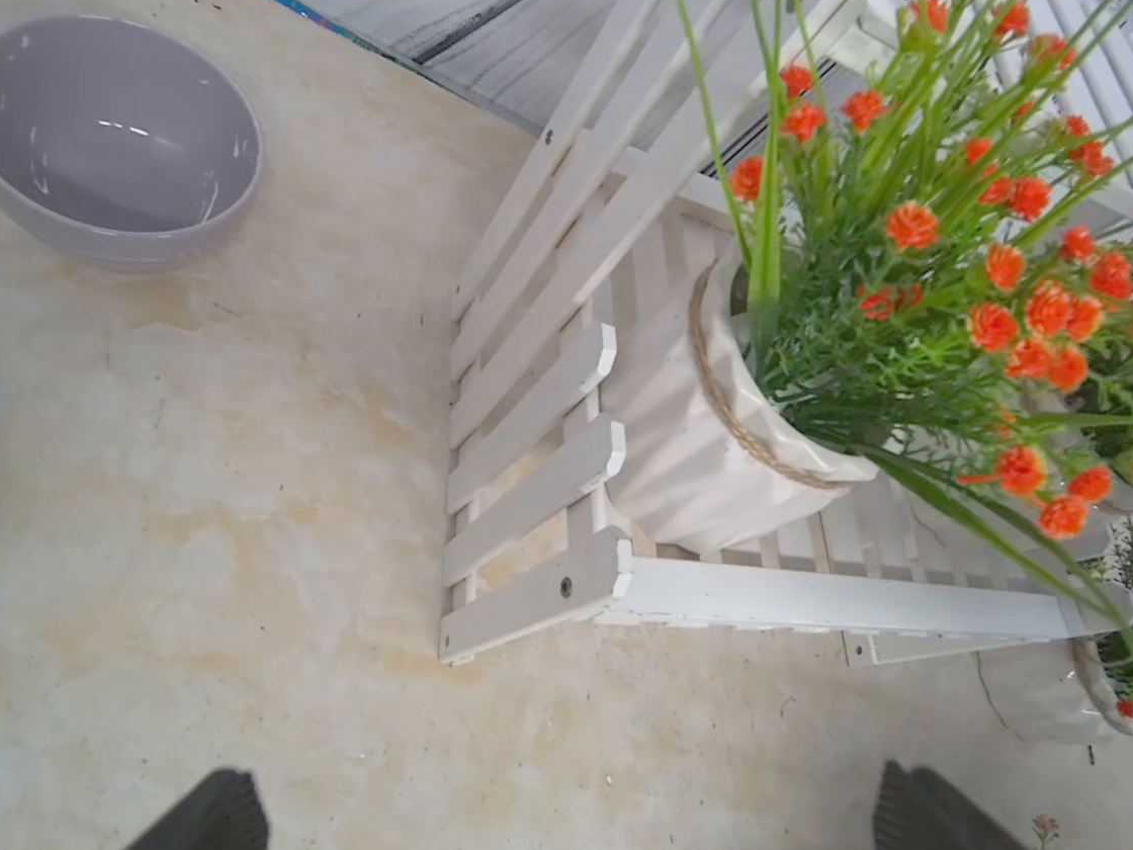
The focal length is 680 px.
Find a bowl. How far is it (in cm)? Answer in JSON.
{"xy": [108, 126], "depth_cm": 33.7}
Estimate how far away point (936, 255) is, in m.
0.154
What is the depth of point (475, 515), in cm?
32.2
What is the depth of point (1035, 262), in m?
0.151
